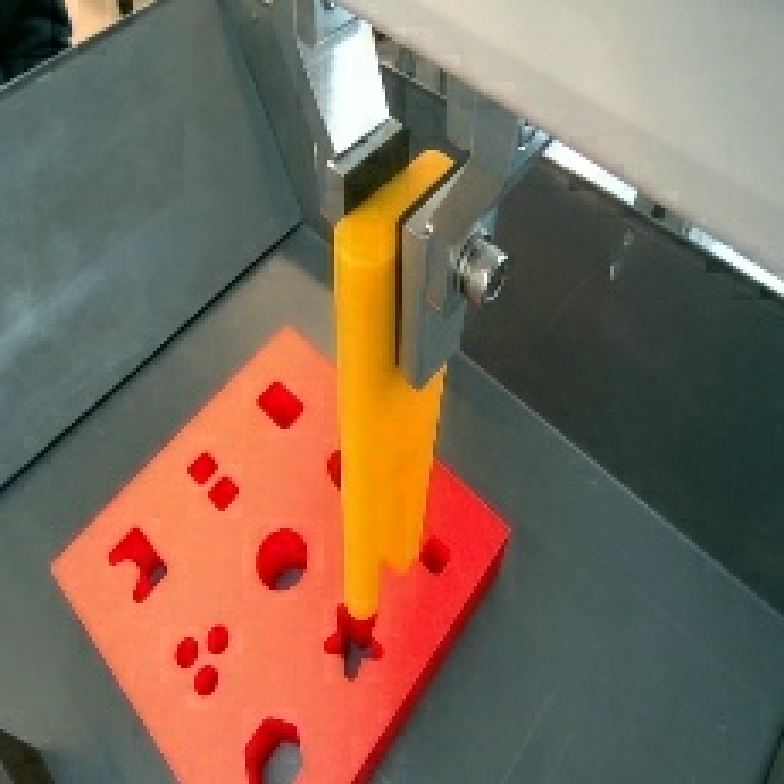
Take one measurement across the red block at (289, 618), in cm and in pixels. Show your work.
Real size ≈ 23.1 cm
Edges: (137, 474), (399, 722)
Size in the image = sqrt((399 - 137)^2 + (722 - 474)^2) = 361 px
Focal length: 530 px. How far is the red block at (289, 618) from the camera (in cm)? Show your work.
Distance from the camera = focal length * real size / size in the image = 530 * 23.1 / 361 = 33.9 cm
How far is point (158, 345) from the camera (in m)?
0.514
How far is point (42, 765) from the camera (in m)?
0.352
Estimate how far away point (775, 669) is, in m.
0.366
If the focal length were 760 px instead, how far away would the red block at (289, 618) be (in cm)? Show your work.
Distance from the camera = focal length * real size / size in the image = 760 * 23.1 / 361 = 48.6 cm
